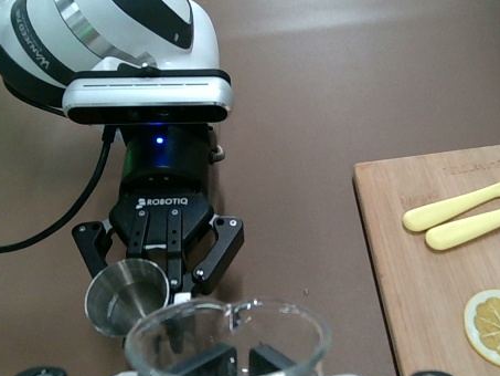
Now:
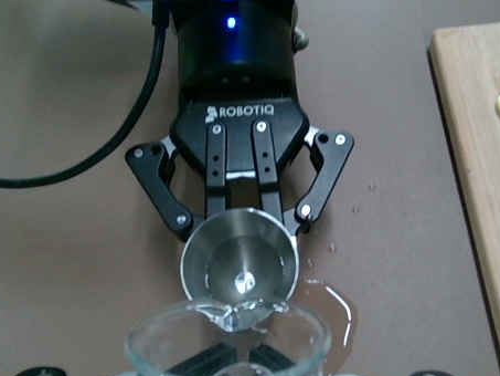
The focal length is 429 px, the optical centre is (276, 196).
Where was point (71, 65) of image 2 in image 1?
[65, 198]
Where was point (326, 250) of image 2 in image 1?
hidden
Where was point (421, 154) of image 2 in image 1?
[347, 263]
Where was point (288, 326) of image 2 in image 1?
moved
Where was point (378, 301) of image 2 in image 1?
out of view
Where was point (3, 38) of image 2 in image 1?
[13, 177]
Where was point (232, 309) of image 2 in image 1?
moved
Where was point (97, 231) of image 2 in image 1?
[72, 338]
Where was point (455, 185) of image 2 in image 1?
[375, 288]
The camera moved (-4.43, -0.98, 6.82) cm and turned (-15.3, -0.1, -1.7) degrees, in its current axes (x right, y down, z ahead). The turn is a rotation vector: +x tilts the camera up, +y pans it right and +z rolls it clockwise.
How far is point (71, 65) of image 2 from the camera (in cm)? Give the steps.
Match in image 1: (65, 198)
Lens distortion: small
Without the rotation = (65, 198) rotated by (15.3, 0.1, 1.7) degrees = (60, 74)
Disparity in x = 60 - 71 = -11 px
Pixels from centre = 60 - 276 = -216 px
Depth = (focal length * move right - pixels from centre * move ahead) / disparity = (429 * (-4.43) - (-216) * 6.82) / (-11) = (-1900.47 - (-1473.12)) / (-11) = -427.35 / (-11) = 38.9 cm
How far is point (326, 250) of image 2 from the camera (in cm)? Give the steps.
Match in image 1: hidden, so can't triangulate
Depth by eye ~ 30.0 cm
